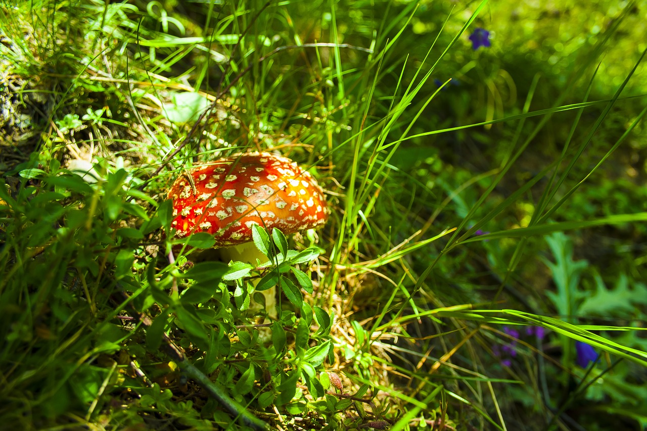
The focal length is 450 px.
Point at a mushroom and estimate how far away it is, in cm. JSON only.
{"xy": [246, 204], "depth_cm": 32.6}
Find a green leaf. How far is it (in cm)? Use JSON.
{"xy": [207, 272], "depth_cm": 25.7}
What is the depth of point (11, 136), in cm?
39.7
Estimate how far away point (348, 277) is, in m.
0.43
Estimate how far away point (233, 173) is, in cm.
34.6
